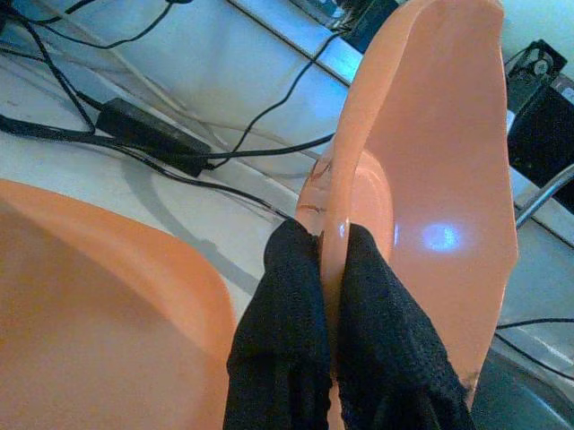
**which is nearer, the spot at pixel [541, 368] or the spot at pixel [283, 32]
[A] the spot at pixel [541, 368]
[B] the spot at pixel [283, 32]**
B

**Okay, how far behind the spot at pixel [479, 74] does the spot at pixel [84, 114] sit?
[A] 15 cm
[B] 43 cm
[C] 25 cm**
C

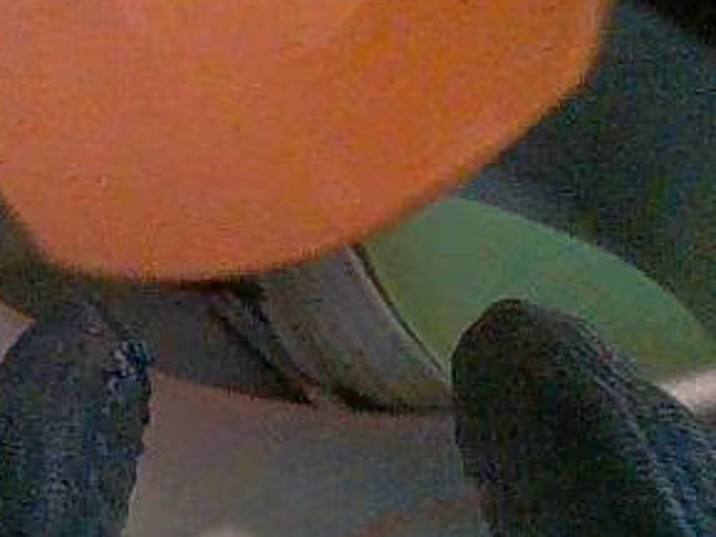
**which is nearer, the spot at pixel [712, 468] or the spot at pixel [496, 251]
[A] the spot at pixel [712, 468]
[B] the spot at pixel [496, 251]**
A

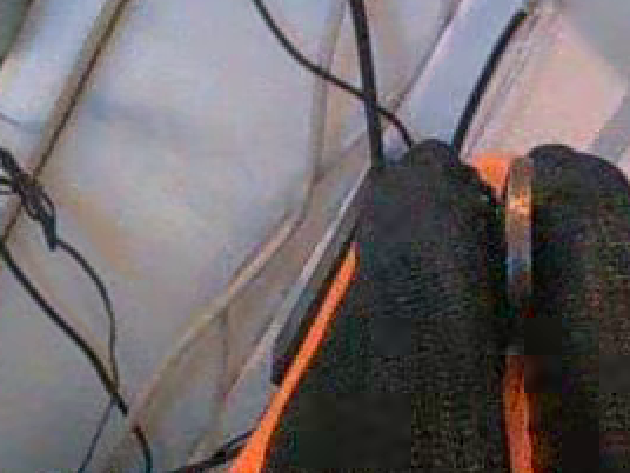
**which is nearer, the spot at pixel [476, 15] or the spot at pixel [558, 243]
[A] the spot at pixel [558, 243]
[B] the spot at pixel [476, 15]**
A

